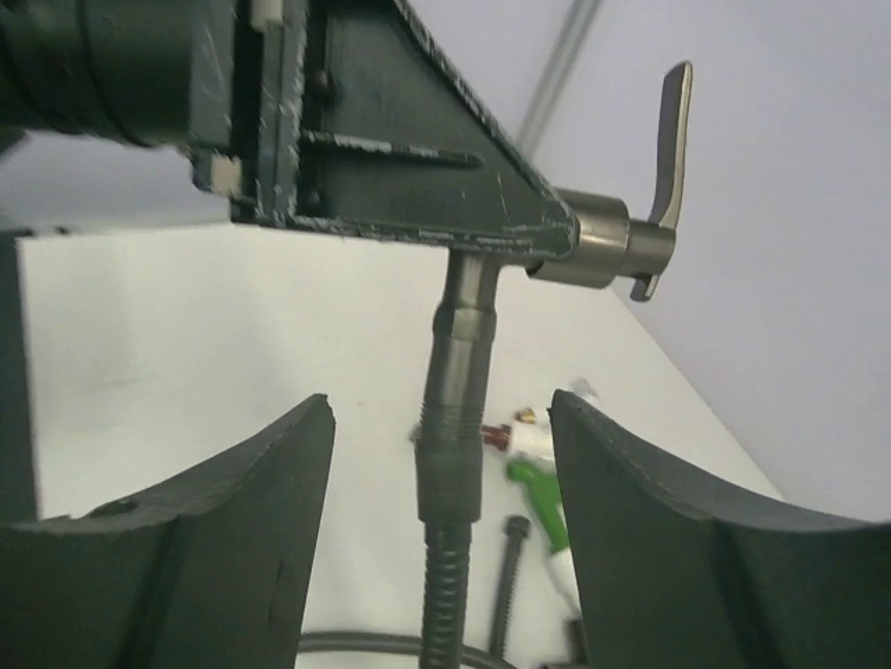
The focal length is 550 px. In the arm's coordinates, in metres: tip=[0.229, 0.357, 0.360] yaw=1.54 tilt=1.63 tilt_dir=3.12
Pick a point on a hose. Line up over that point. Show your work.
Hose: at (313, 641)
Going straight down, the gripper lands at: (432, 424)
Error right in the image ≈ -0.006 m
Error up in the image ≈ 0.017 m (as if seen from straight overhead; perspective puts the point's pixel below the landing spot)
Image right, in the arm's axes = (cos(yaw), sin(yaw)) = (cos(1.54), sin(1.54)) = (0.031, 1.000)
Image up, in the arm's axes = (-sin(yaw), cos(yaw)) = (-1.000, 0.031)
Move = error right · image right + error up · image up = -0.006 · (0.031, 1.000) + 0.017 · (-1.000, 0.031) = (-0.017, -0.005) m
Goal = tip + move = (0.229, 0.357) + (-0.017, -0.005) = (0.212, 0.352) m
Distance to move = √((-0.017)² + (-0.005)²) = 0.018 m
Already lined up (within 0.02 m)? 0.018 < 0.02, so yes
